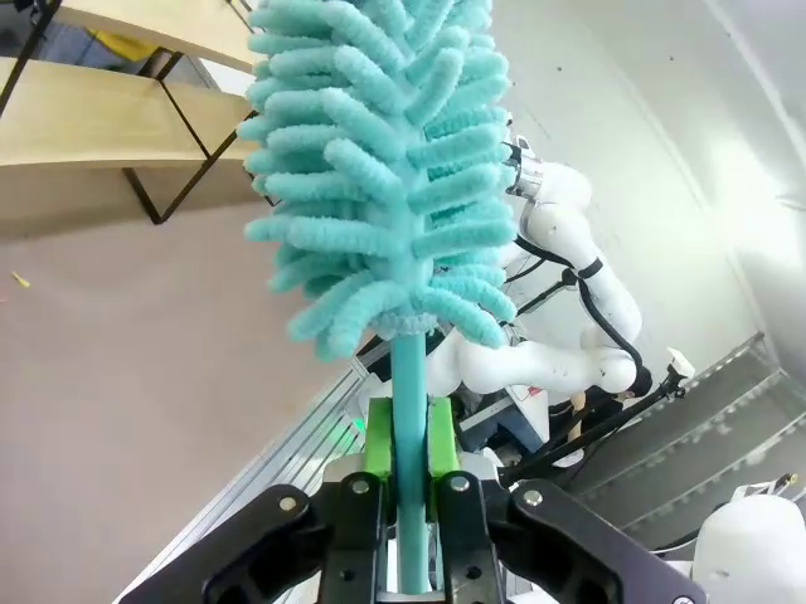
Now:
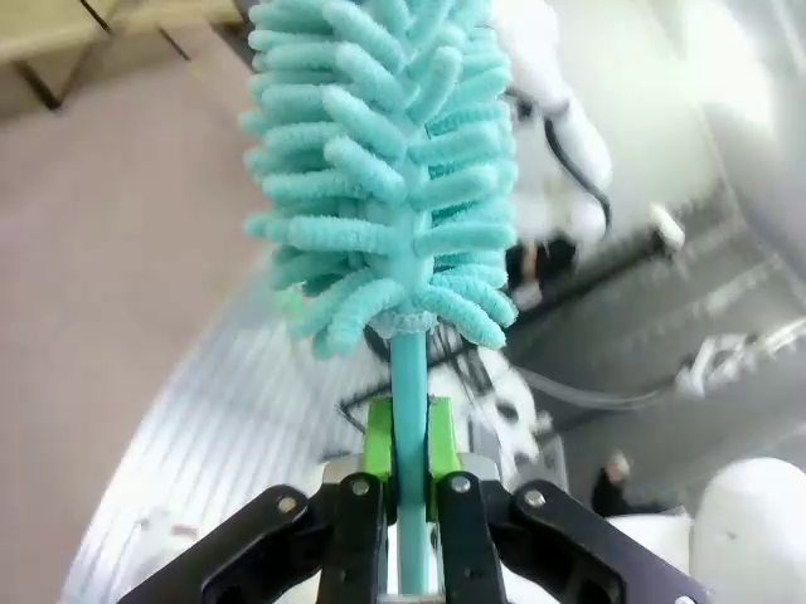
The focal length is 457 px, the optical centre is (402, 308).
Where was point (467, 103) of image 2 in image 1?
moved
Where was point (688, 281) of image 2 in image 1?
[728, 435]
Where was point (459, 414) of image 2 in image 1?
hidden
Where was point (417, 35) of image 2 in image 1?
moved
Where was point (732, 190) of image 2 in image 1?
[770, 340]
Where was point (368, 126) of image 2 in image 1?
moved
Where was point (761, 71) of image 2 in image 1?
[790, 213]
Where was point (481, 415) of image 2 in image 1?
hidden
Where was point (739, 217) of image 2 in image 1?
[778, 365]
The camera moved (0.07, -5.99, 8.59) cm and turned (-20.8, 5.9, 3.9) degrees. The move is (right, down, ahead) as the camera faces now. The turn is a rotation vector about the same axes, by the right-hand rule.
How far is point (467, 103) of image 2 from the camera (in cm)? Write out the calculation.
Match in image 1: it moved, so can't triangulate
Depth by eye ≈ 10.7 cm
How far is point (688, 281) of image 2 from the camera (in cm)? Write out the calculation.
Match in image 1: (728, 435)
Lens distortion: too large to triangulate
Depth by eye ≈ 305.2 cm
